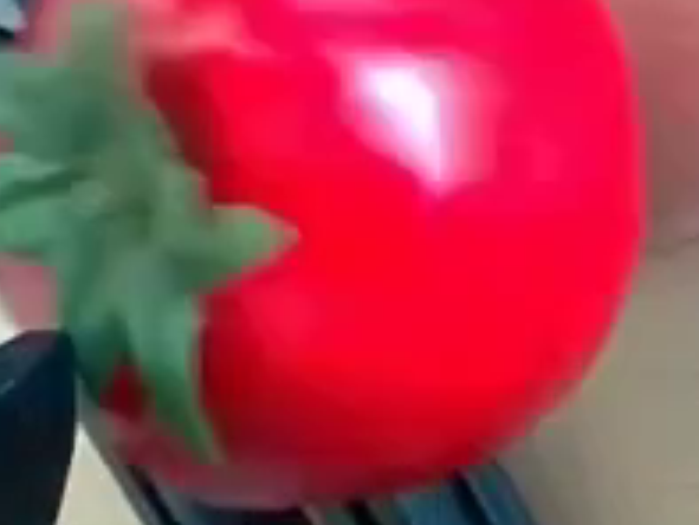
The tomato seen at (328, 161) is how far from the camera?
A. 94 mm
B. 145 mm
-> A
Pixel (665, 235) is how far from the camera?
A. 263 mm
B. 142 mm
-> B
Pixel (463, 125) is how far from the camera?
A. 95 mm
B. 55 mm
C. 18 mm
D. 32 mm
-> A
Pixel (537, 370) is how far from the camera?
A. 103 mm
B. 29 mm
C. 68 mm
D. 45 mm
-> A
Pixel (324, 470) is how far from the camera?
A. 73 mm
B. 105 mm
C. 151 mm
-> B
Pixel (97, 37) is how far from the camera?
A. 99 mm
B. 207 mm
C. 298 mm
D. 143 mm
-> A
